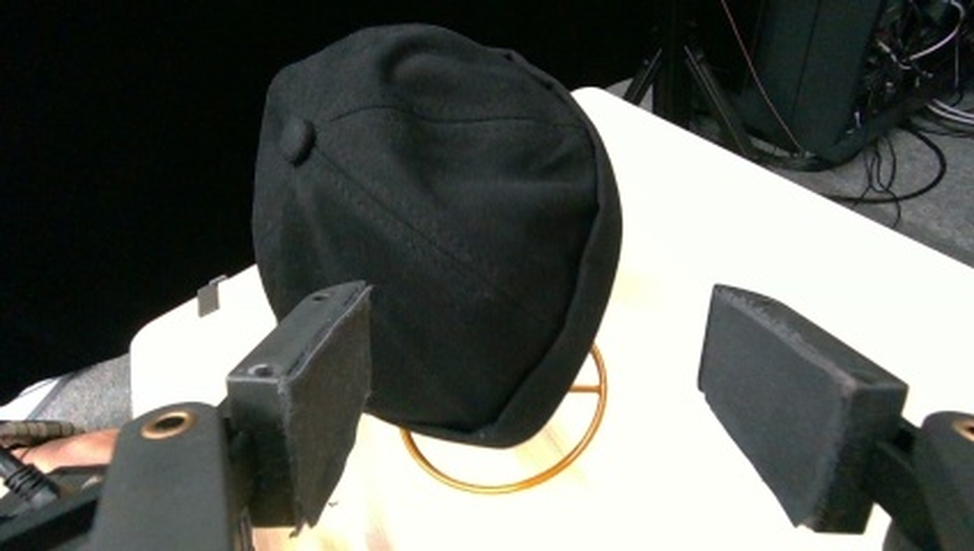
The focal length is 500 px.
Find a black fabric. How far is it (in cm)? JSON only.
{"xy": [437, 193], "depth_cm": 17.1}
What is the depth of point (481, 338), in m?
0.18
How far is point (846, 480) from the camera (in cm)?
6.8
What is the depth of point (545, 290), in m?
0.19
